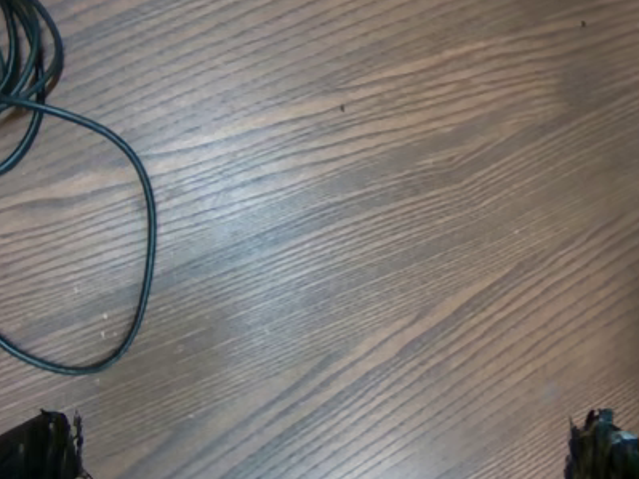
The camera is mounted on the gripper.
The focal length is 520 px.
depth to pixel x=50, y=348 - 30 centimetres.
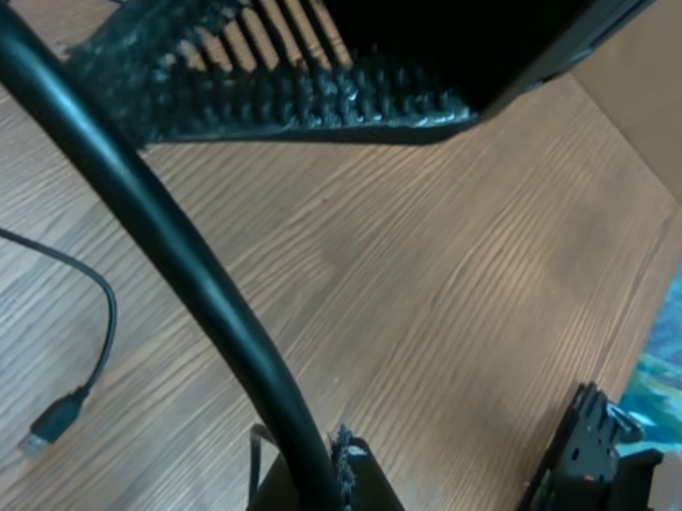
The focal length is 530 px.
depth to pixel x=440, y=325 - 56 centimetres.
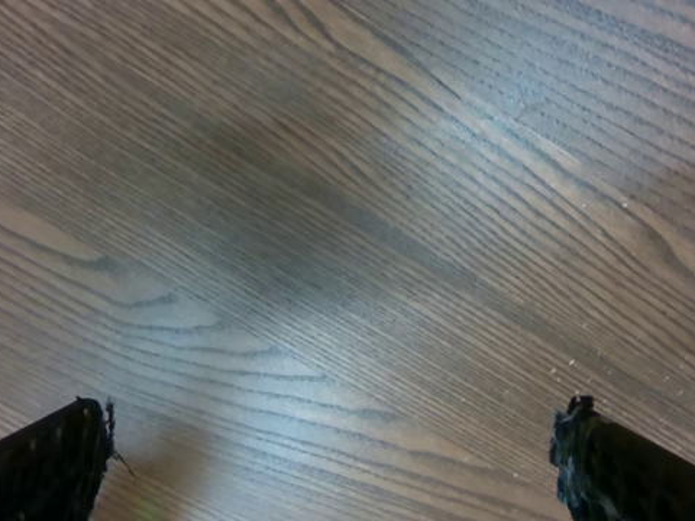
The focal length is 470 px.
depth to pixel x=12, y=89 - 22 centimetres.
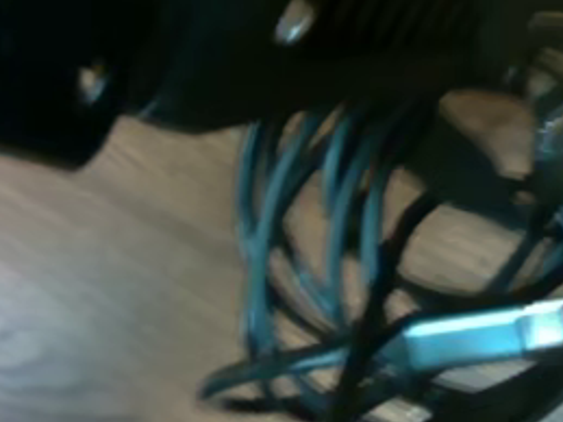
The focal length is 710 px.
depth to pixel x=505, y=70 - 14 centimetres.
